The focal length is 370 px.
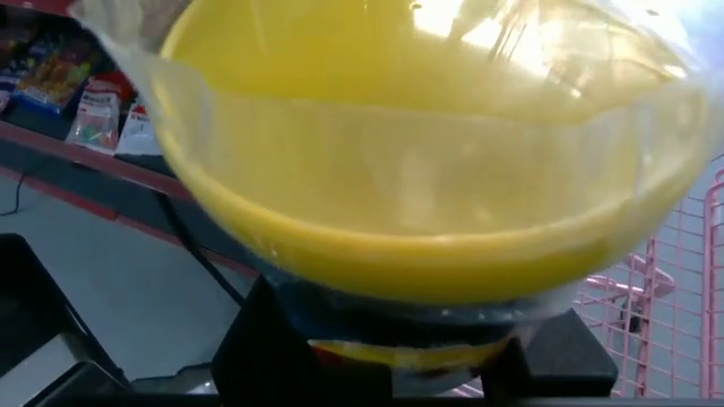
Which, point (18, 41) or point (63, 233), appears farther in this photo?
point (63, 233)

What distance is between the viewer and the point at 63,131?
755mm

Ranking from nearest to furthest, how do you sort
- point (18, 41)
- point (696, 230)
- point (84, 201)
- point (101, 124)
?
point (696, 230) < point (101, 124) < point (18, 41) < point (84, 201)

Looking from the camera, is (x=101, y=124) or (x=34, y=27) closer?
(x=101, y=124)

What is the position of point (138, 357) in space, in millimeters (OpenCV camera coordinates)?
(-623, 428, 1056)

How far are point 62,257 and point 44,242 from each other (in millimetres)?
101

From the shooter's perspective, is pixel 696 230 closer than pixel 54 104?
Yes

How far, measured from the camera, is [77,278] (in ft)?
3.848

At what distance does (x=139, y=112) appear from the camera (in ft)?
2.298

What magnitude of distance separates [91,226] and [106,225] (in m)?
0.058

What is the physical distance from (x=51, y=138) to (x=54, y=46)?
23.4cm

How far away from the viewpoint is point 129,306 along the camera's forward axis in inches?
43.86

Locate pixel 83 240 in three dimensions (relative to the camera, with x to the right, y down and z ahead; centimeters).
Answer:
(-90.0, 11.2, 121.9)

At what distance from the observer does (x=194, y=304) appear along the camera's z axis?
3.559 feet

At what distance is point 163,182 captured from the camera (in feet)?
2.255

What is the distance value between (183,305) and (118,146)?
1.819 ft

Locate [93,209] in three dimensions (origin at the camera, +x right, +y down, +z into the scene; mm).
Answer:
(-841, 12, 1181)

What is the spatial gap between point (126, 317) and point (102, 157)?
60.0cm

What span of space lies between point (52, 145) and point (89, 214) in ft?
1.897

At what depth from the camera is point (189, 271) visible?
1120mm

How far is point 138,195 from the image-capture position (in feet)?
3.777

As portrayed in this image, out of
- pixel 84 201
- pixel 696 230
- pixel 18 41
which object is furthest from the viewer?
pixel 84 201

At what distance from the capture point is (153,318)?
1089 millimetres
